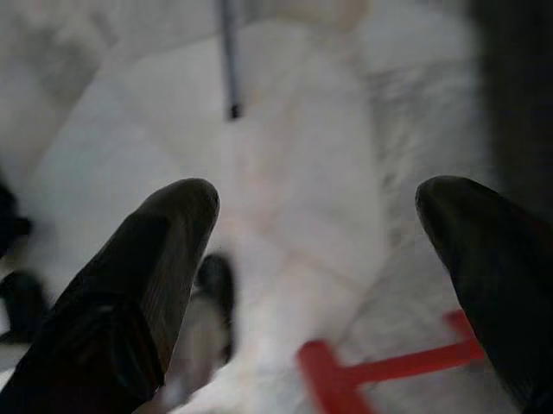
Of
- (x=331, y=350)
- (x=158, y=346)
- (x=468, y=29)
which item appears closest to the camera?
(x=158, y=346)

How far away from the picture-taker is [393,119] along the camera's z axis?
69.2 cm

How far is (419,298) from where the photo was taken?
2.186 feet

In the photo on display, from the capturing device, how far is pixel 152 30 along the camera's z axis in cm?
64.1

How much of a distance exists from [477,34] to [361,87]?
1.265 feet

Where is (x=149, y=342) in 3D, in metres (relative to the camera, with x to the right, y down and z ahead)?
(-0.024, 0.026, 0.067)

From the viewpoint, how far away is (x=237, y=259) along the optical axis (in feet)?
2.119

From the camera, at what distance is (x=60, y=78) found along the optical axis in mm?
636

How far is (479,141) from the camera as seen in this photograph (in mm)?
772

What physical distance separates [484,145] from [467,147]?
5.6 centimetres

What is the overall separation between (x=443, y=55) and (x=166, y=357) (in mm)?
897

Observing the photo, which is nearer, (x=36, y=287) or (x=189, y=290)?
(x=189, y=290)

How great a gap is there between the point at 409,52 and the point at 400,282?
485 mm

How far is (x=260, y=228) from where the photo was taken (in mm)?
648

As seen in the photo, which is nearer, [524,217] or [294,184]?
[524,217]

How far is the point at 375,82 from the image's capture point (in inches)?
27.31

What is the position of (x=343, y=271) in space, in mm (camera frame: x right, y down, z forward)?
(124, 124, 656)

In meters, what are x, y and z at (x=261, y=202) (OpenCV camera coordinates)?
(-0.029, -0.005, 0.648)

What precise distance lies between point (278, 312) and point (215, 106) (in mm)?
397

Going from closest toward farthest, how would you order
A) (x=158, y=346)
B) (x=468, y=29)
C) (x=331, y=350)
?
(x=158, y=346), (x=331, y=350), (x=468, y=29)

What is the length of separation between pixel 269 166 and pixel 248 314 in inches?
10.86

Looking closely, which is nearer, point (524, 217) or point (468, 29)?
point (524, 217)

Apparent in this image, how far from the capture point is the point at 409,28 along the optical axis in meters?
0.769
